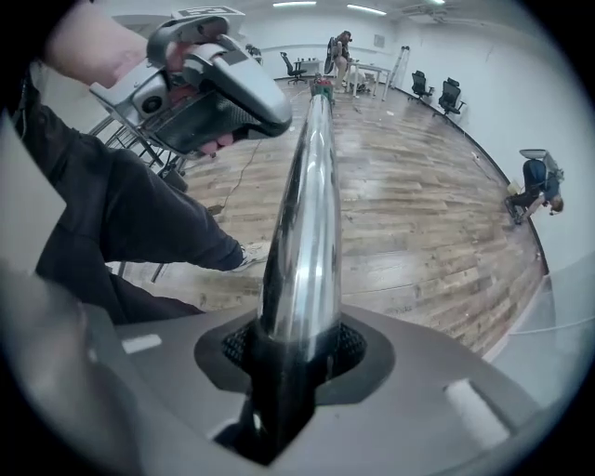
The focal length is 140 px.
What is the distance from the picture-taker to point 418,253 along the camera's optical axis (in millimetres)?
696

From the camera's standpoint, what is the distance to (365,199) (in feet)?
2.931

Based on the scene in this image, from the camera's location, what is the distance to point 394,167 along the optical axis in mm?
1040

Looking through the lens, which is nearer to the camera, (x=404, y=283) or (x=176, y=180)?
(x=404, y=283)

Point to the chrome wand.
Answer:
[302,232]

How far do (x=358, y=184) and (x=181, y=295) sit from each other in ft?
4.566

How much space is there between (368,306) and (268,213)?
0.775 m

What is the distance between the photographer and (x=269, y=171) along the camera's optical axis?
1.078 metres

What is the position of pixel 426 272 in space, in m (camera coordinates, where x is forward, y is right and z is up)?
(0.640, 0.749, -0.223)

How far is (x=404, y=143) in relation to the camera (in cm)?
124.4

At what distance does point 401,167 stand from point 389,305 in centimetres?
116.0

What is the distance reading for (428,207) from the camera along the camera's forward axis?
0.835 meters

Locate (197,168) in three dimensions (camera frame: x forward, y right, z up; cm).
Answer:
(122.5, -104.2, 68.9)

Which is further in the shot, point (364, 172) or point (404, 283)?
point (364, 172)

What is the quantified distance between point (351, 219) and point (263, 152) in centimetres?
103.6

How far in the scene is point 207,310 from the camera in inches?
25.40

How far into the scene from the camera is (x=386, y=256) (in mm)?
712

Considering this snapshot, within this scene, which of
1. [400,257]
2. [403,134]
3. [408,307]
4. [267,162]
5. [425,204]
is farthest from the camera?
[403,134]
